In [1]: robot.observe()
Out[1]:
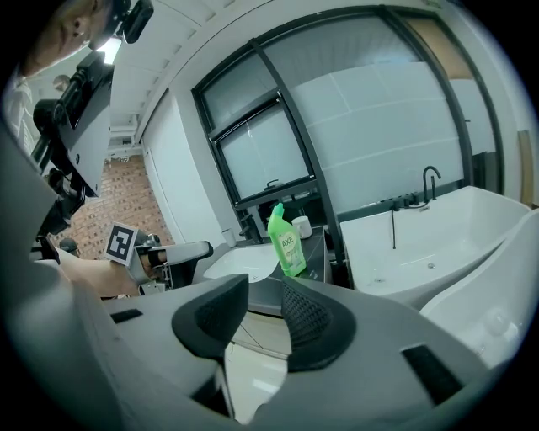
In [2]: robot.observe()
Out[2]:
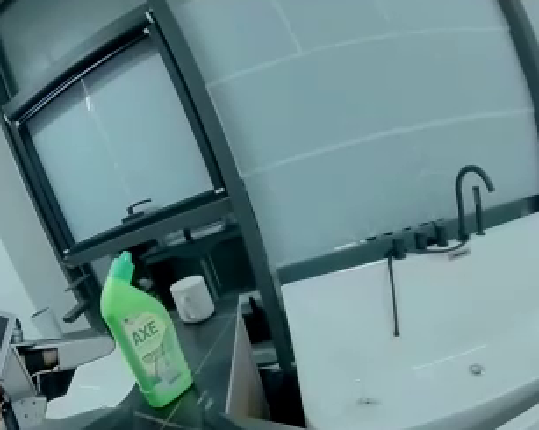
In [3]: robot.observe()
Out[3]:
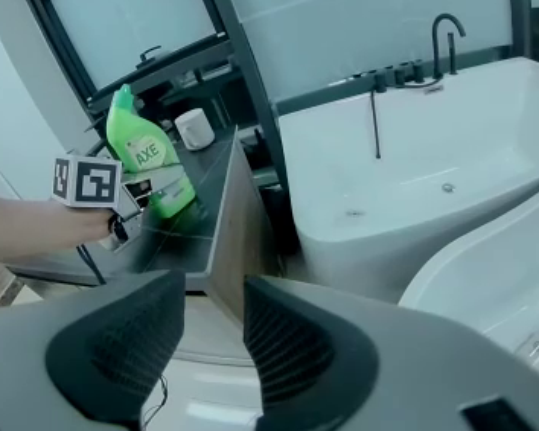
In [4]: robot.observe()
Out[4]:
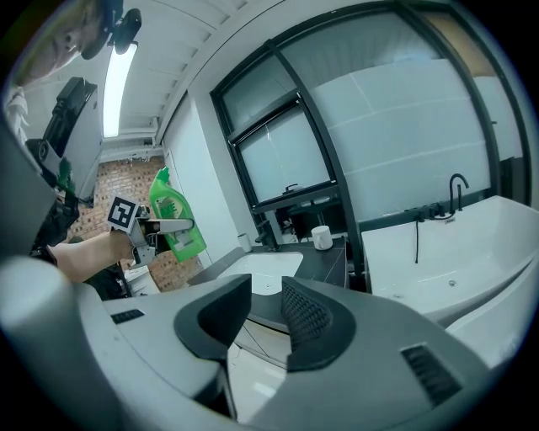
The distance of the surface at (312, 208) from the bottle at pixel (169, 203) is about 1185 millimeters.
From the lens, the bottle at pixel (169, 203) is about 256 millimeters away.
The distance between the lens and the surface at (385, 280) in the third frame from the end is 1046 millimeters.
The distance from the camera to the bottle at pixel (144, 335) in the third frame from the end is 299 millimeters.
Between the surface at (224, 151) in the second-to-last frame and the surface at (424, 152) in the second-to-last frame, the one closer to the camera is the surface at (224, 151) in the second-to-last frame.
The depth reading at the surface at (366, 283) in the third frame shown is 648 millimeters.
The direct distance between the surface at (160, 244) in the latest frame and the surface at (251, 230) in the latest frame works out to 1130 millimeters.
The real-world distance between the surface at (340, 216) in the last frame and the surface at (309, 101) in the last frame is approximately 1029 millimeters.
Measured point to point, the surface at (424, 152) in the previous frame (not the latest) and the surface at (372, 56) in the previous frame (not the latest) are 523 millimeters apart.
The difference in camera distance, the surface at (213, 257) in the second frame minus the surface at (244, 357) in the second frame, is 713 millimeters.
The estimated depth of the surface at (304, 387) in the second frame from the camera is 532 millimeters.
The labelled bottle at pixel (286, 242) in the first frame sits 367 millimeters from the camera.
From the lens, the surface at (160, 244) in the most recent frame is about 253 millimeters away.
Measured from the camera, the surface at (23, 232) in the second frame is 865 millimeters away.
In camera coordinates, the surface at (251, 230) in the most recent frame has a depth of 1374 millimeters.
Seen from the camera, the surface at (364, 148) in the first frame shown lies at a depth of 812 millimeters.
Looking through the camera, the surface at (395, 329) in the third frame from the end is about 1032 millimeters away.
